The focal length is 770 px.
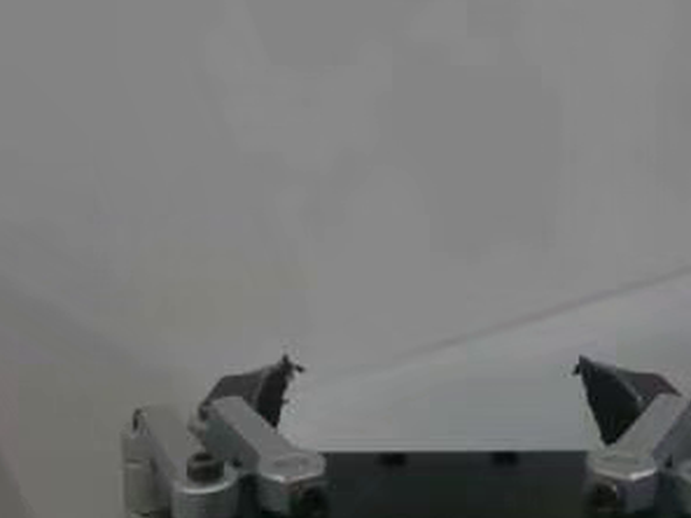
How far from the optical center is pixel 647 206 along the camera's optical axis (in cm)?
65.7

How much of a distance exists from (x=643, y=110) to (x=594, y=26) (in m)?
0.08

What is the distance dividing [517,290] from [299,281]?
0.639 ft

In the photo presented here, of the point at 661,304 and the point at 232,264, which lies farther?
the point at 232,264

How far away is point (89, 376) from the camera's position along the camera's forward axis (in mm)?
742

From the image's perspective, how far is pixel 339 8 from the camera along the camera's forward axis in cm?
62.1

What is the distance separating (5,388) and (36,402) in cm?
3.1

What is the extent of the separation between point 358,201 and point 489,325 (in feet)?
0.54

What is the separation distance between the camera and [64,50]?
2.123 ft

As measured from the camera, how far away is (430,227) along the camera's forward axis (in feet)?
2.21

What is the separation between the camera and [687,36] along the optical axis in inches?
24.10

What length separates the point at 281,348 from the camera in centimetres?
71.8

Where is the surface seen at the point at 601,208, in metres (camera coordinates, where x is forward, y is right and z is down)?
(0.660, 0.225, -0.044)

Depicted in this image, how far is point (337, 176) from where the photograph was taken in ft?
2.18

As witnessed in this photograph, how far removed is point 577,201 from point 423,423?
0.784ft

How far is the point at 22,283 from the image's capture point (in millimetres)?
717

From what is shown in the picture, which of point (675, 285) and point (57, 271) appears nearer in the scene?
point (675, 285)

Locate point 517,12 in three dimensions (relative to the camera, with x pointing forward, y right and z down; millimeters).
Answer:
(614, 142, -203)

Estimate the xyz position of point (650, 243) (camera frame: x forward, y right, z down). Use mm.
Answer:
(668, 272, -14)

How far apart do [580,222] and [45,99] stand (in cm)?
47.3
